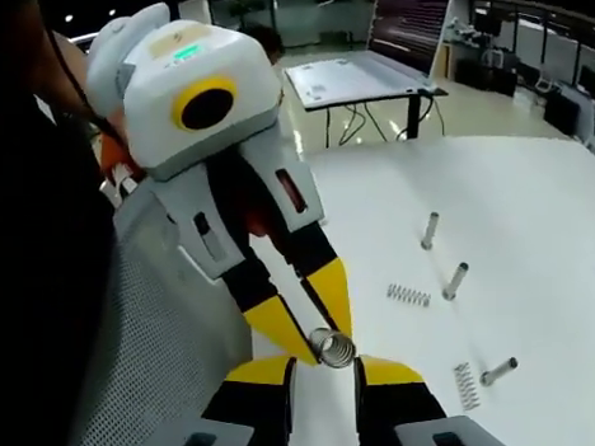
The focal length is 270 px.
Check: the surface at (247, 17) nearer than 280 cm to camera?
No
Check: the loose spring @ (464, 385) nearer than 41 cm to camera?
Yes
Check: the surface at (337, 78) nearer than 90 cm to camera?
Yes
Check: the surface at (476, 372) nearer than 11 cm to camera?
No
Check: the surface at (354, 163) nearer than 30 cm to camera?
No
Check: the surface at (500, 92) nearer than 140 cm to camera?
No
